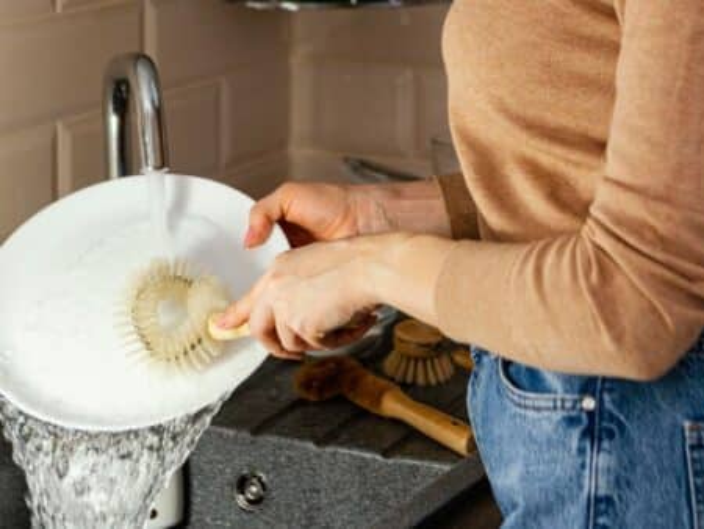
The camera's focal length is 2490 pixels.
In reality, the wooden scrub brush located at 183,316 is 0.08 m wide.
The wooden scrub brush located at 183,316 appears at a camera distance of 1.98 m.
